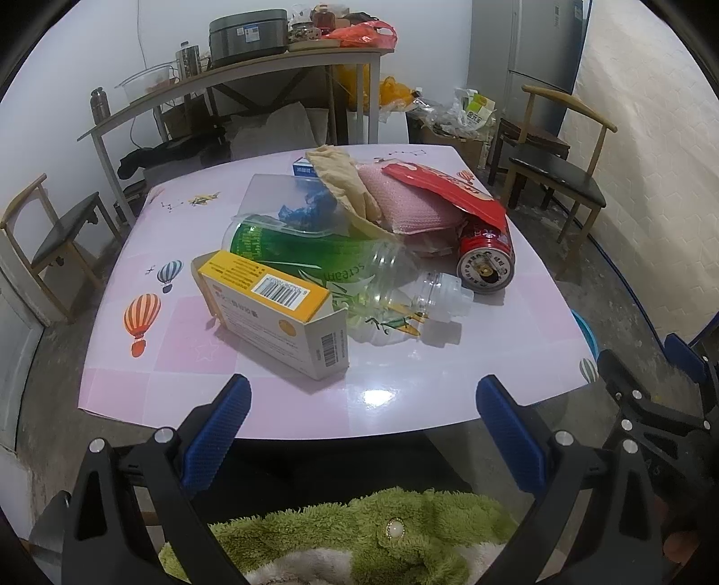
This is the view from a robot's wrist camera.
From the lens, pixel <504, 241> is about 0.236 m away.
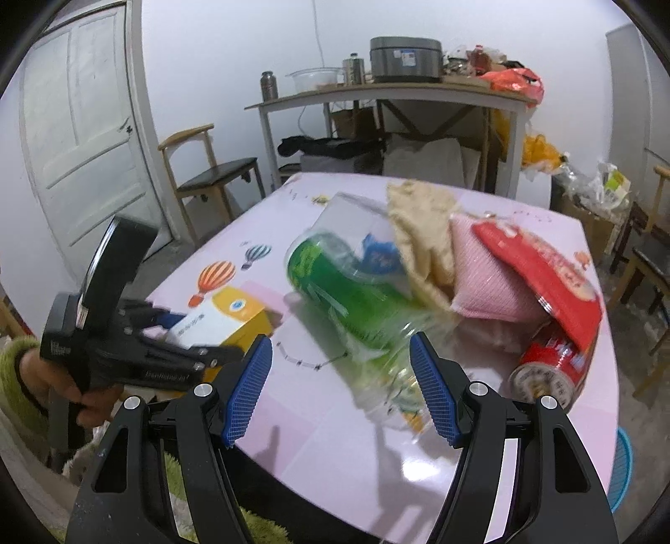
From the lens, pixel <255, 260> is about 0.356 m away.
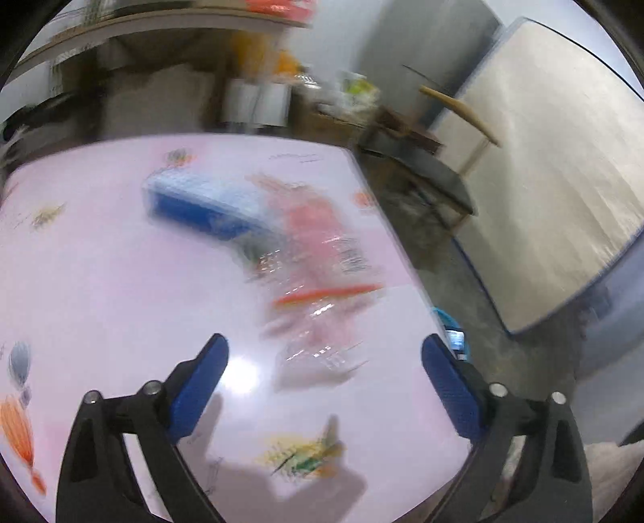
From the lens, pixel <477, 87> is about 1.054 m away.
